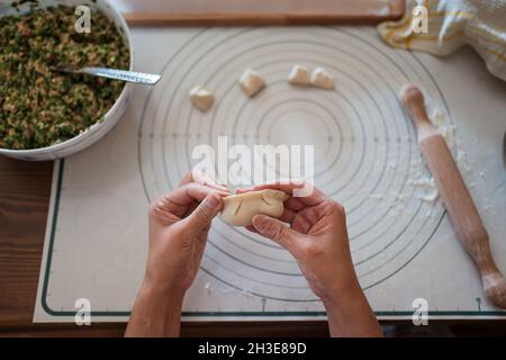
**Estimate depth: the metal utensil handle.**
86.6 cm

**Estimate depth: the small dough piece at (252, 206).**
80.1 cm

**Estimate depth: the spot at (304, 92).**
94.6 cm

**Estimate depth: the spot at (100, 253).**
87.2 cm

